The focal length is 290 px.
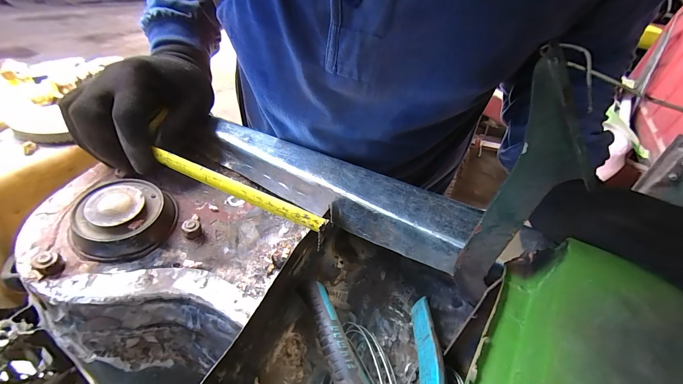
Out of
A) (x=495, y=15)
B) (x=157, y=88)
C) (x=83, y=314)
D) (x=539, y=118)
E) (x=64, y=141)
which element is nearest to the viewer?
(x=539, y=118)

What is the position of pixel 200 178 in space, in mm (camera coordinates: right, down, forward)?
(-123, -12, 251)

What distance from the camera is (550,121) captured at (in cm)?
14.8

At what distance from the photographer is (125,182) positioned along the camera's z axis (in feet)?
0.828

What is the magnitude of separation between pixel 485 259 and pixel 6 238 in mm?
404

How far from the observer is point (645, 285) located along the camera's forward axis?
0.547ft

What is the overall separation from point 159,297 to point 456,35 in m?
0.290

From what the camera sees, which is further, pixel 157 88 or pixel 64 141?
pixel 64 141

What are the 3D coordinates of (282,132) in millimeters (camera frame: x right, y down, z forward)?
(-64, -65, 313)

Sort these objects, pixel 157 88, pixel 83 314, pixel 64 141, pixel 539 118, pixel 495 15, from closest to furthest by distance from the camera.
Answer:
pixel 539 118, pixel 495 15, pixel 83 314, pixel 157 88, pixel 64 141

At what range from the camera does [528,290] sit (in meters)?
0.197

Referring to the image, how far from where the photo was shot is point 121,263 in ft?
0.748

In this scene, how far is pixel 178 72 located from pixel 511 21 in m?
0.300

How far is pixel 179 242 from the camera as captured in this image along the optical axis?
250mm

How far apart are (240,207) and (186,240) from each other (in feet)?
0.191

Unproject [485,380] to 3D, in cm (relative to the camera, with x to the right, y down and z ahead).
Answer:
(7.2, 9.4, 14.4)

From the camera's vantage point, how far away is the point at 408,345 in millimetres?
272

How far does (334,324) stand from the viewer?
0.210 m

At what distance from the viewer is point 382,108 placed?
25.0cm

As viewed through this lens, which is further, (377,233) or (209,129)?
(209,129)

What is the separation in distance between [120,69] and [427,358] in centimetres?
37.4

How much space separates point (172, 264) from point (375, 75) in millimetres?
225

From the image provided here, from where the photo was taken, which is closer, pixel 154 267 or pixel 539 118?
pixel 539 118
